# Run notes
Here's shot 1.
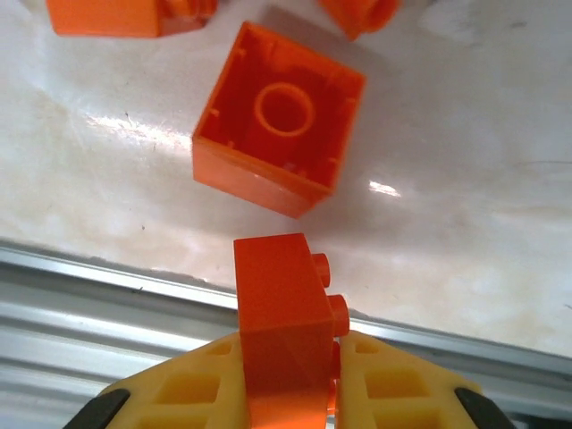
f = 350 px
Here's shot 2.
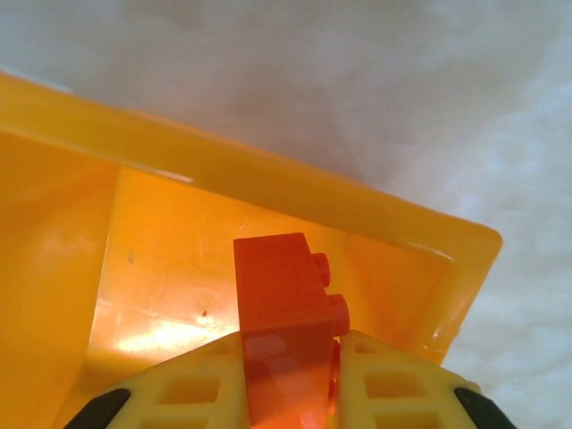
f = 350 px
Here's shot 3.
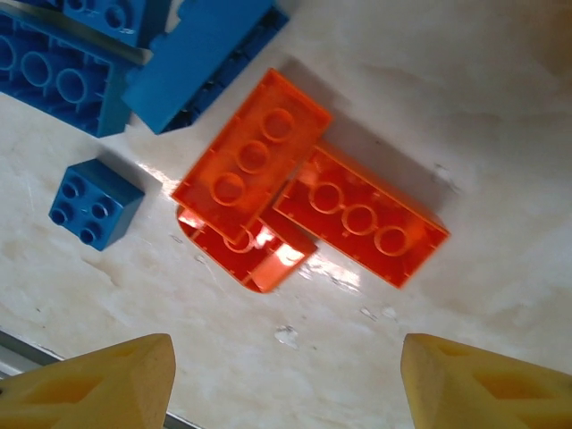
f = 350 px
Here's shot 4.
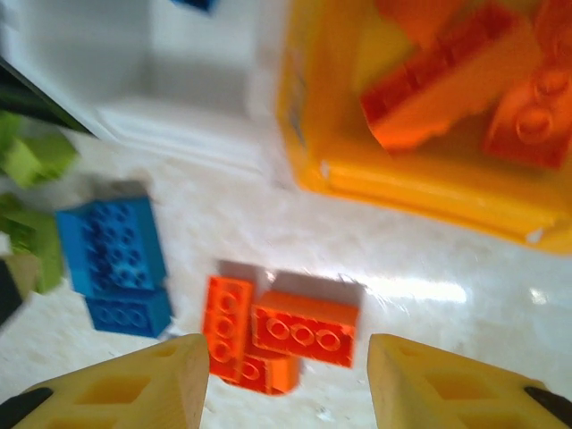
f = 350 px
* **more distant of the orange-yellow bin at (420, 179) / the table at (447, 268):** the table
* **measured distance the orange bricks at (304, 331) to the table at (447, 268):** 9.1 centimetres
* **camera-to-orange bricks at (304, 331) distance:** 21.6 centimetres
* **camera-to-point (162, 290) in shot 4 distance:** 26.5 centimetres
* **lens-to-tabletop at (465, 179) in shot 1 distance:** 10.6 centimetres
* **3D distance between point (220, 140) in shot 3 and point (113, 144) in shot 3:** 6.8 centimetres
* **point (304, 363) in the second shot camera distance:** 7.4 centimetres
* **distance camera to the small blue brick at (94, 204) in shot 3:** 16.0 centimetres
